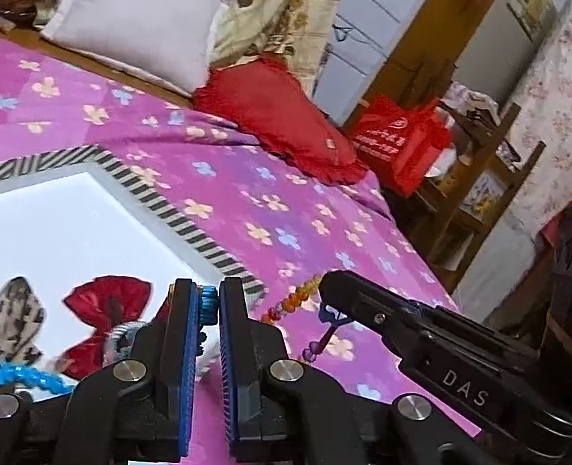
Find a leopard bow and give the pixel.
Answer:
(19, 317)

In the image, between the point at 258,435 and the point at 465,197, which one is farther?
the point at 465,197

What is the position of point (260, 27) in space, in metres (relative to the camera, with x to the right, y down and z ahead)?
(-0.055, -0.551, 1.016)

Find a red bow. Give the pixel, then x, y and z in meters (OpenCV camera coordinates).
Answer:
[106, 304], at (-0.124, 0.053, 0.268)

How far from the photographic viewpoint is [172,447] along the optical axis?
65mm

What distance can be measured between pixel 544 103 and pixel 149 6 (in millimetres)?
1550

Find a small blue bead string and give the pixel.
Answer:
(208, 295)

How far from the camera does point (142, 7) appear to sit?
0.789m

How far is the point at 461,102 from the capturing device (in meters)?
1.321

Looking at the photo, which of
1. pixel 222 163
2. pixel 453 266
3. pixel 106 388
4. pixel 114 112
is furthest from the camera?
pixel 453 266

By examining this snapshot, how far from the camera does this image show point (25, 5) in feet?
2.006

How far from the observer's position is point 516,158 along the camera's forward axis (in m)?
1.403

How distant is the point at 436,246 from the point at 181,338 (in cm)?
136.9

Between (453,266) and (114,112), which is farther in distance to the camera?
(453,266)

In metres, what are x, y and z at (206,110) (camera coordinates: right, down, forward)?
(-0.168, -0.261, 0.849)

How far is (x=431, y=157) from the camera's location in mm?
1344

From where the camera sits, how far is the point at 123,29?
2.493 ft

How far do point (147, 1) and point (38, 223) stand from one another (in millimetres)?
735

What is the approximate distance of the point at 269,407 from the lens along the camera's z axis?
7.5 centimetres

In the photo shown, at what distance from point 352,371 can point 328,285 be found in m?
0.246
